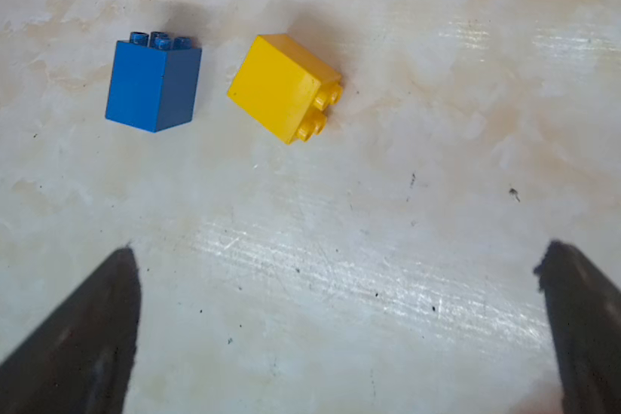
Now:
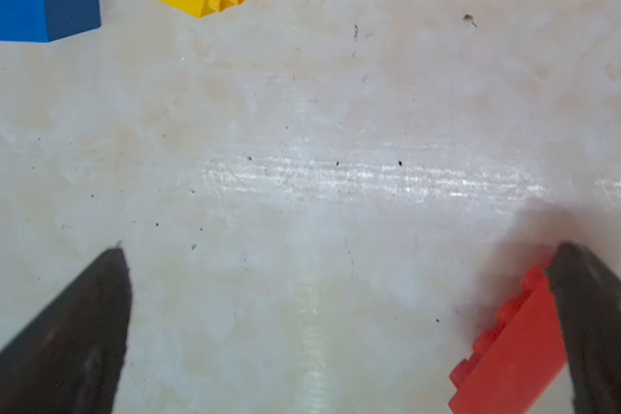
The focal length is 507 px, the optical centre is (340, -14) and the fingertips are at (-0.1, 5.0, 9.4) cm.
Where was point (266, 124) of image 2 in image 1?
[318, 243]
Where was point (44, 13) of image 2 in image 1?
[157, 108]
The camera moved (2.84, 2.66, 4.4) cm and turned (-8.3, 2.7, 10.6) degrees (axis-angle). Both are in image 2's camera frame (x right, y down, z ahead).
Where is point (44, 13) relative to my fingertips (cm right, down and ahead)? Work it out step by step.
Match in image 1: (157, 108)
Lens distortion: small
Corrected for the turn = (157, 108) rotated by (8.3, -2.7, -10.6) degrees = (154, 67)
Disparity in x = 154 - 44 = 110 px
Pixels from centre = 154 - 340 = -186 px
Depth = (focal length × move right - pixels from centre × move ahead) / disparity = (507 × 2.84 - (-186) × 4.4) / 110 = (1439.88 - (-818.4)) / 110 = 2258.28 / 110 = 20.5 cm
Right of the camera = (x - centre x) × depth / focal length = (44 - 340) × 20.5 / 507 = -12.0 cm
Down from the camera = (y - centre y) × depth / focal length = (13 - (-14)) × 20.5 / 507 = 1.1 cm
From the fingertips = (right, down, depth) - fingertips = (-12.0, 1.1, 20.5) - (-0.1, 5.0, 9.4) = (-11.9, -3.9, 11.1) cm
Between the fingers? no
